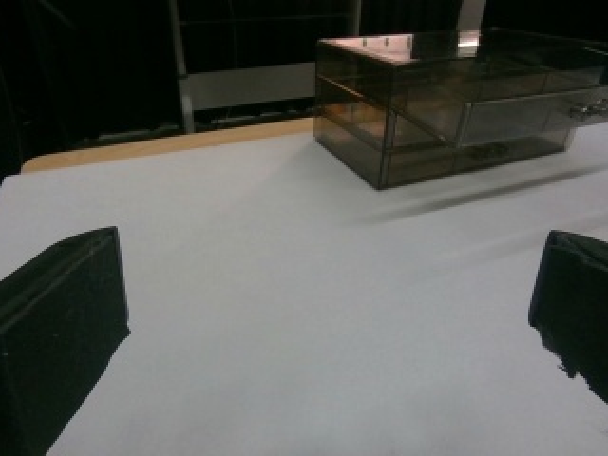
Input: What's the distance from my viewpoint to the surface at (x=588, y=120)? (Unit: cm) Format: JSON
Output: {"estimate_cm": 30.7}
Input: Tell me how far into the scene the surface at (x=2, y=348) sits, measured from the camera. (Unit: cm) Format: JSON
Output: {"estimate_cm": 5.4}
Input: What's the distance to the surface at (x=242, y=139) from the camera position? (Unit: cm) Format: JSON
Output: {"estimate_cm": 49.2}
